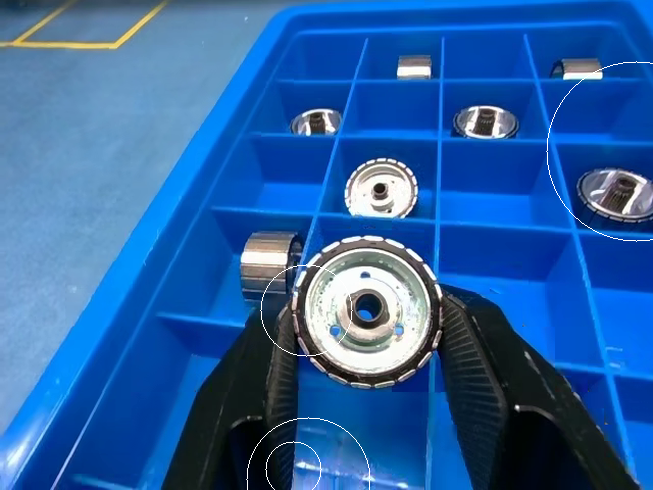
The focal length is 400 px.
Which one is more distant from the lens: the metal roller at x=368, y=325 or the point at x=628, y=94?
the point at x=628, y=94

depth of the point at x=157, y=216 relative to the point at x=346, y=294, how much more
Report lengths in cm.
5.4 cm

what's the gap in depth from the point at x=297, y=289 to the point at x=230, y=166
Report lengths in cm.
9.7 cm

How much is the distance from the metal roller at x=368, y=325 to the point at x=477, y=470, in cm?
3.7 cm

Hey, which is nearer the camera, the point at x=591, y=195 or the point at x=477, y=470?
the point at x=477, y=470

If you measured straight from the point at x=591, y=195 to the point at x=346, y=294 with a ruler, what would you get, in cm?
14.3 cm

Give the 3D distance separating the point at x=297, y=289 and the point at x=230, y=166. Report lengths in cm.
11.6 cm

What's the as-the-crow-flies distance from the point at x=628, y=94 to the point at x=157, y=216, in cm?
23.4 cm

